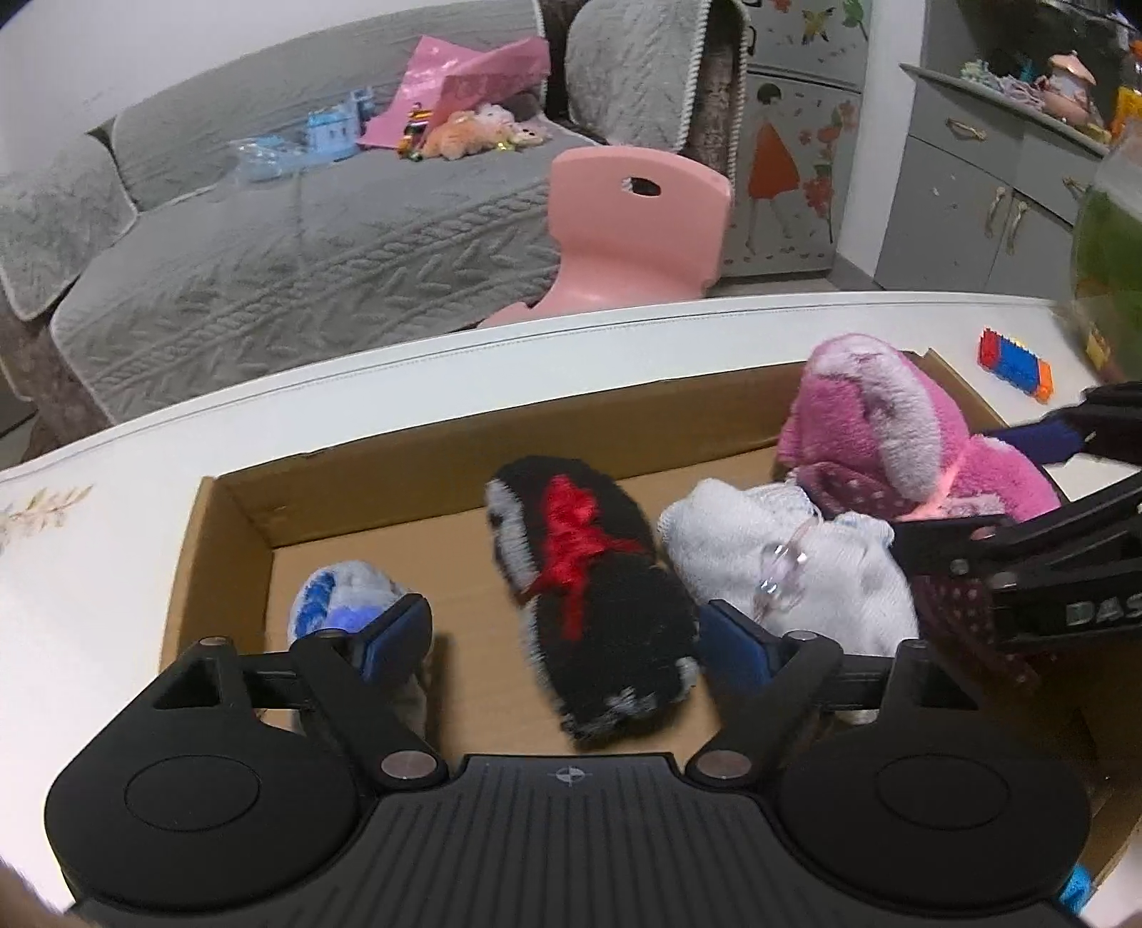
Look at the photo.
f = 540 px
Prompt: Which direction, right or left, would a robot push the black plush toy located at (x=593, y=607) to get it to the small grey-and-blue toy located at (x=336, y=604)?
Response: left

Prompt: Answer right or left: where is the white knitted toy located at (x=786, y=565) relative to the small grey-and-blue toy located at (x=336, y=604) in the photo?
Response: right

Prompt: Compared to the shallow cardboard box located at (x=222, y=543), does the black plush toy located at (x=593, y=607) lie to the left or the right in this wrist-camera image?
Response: right

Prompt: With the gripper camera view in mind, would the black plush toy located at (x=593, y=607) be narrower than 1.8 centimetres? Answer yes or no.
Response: no

